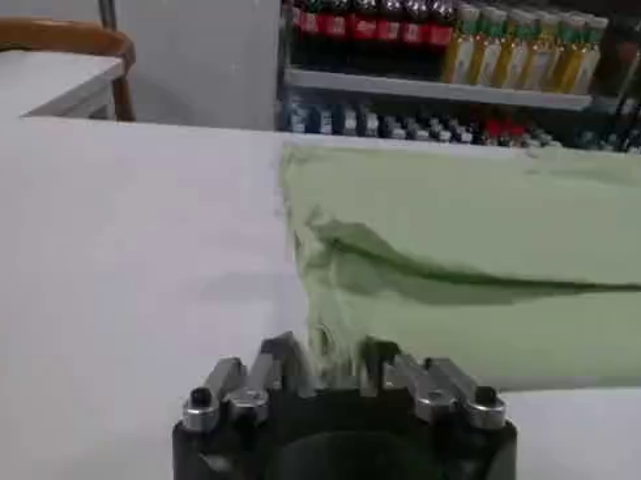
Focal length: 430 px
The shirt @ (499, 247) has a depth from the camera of 34.3 cm.
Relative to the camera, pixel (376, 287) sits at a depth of 28.0 cm.
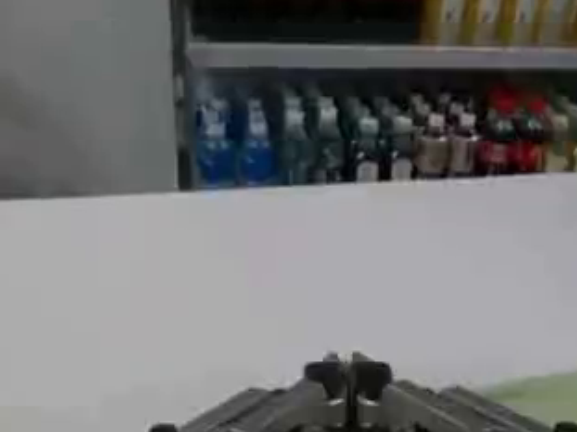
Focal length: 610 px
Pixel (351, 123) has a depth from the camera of 125.9 cm.
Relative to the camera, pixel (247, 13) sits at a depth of 110.4 cm.
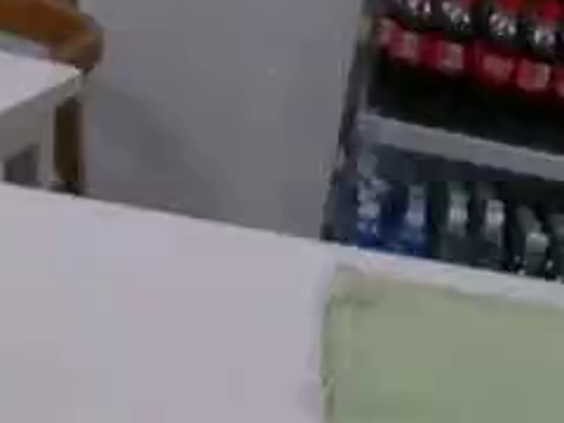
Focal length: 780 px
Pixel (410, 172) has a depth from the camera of 150.3 cm.
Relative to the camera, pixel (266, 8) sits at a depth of 178.8 cm.
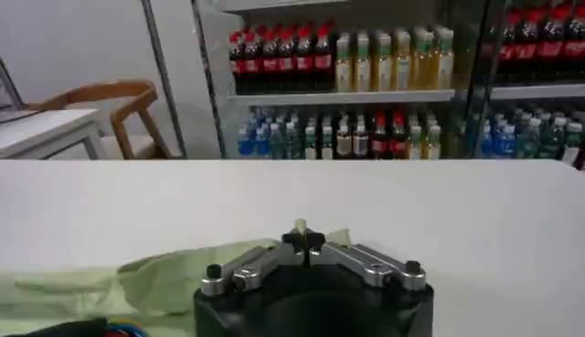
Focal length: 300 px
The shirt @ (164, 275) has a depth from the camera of 32.6 cm.
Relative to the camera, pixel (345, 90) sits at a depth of 118.5 cm.
